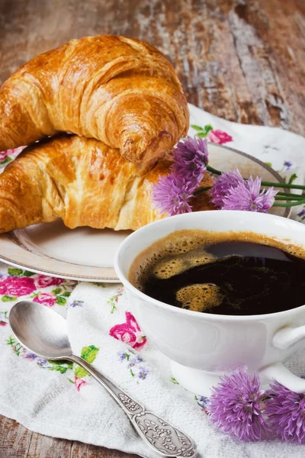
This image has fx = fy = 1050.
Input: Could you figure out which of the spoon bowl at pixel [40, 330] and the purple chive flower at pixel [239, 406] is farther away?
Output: spoon bowl
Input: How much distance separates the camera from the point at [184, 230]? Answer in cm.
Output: 50.2
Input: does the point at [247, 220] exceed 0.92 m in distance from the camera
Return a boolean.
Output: False
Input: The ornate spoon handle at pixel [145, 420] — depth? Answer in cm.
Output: 45.8
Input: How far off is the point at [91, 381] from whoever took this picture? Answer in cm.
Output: 49.1
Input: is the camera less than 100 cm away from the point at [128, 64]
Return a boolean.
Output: True
